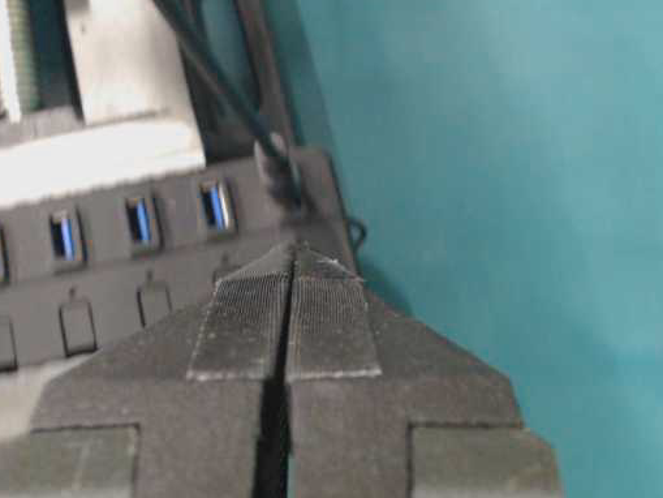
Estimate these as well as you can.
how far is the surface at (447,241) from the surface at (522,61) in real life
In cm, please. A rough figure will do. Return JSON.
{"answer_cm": 7}
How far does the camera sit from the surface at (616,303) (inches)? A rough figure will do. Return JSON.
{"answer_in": 11}
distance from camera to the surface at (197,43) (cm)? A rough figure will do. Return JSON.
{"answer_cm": 15}
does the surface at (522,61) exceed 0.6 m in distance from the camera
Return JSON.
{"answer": false}
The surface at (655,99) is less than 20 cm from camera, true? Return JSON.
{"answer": false}
